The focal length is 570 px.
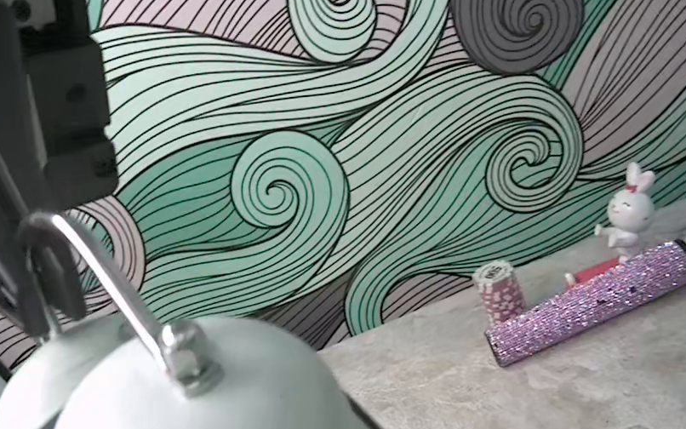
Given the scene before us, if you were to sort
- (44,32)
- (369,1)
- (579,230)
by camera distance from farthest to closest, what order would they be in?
(579,230), (369,1), (44,32)

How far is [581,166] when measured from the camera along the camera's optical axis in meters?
0.73

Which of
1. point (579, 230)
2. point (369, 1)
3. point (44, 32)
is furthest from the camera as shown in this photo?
point (579, 230)

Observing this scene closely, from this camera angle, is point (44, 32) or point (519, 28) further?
point (519, 28)

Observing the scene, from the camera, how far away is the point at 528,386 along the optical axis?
540mm

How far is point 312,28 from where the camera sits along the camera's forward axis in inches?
25.64

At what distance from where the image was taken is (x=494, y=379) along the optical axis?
56.5cm

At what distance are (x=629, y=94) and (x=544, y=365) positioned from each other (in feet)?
1.03

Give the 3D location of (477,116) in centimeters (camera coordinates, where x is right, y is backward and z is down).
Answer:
(14.7, -70.0, -9.6)

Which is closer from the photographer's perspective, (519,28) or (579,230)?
(519,28)

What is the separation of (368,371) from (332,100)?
28.9 cm

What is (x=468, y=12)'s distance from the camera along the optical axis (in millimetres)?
663

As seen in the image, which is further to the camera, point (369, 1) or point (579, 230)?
point (579, 230)

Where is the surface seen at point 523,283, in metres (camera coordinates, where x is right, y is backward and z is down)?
(0.208, -0.702, 0.081)

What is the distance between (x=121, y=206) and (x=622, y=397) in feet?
1.86

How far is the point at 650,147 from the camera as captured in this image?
724 mm

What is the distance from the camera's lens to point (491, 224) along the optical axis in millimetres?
743

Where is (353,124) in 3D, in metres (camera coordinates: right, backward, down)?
(0.008, -0.689, -0.090)

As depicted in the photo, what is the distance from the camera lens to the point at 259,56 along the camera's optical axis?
2.148 ft

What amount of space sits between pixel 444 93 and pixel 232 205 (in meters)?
0.27

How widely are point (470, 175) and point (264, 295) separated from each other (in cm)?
28.9

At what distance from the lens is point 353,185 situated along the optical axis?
71.2cm

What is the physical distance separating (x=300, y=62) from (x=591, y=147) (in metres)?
0.35
